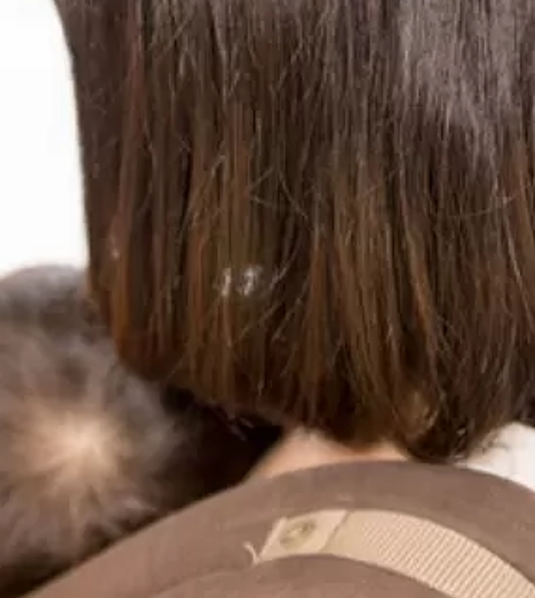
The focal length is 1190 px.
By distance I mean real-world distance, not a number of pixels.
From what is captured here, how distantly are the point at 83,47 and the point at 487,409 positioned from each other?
22 cm

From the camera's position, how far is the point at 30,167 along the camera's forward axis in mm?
1054

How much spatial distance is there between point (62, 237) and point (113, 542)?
546 millimetres

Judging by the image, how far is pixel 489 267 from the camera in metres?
0.46

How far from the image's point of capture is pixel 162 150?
0.48 meters

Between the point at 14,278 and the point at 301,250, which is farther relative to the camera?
the point at 14,278

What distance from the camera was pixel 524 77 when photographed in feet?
1.49

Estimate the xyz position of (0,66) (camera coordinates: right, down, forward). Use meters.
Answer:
(-0.23, -0.21, 1.02)

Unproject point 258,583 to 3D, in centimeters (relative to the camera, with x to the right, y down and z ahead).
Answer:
(0, 10, 43)

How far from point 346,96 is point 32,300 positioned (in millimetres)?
273

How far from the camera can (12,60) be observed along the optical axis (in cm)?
102

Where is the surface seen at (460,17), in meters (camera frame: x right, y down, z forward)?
(0.07, -0.10, 0.44)

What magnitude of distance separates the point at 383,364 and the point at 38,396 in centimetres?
20

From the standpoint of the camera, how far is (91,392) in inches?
23.6

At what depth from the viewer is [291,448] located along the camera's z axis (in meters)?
0.54

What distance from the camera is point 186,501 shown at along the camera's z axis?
603 mm

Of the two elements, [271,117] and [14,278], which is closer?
[271,117]

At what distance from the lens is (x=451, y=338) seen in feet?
1.54

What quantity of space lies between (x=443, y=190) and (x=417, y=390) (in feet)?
0.26

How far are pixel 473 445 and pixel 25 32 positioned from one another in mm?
678
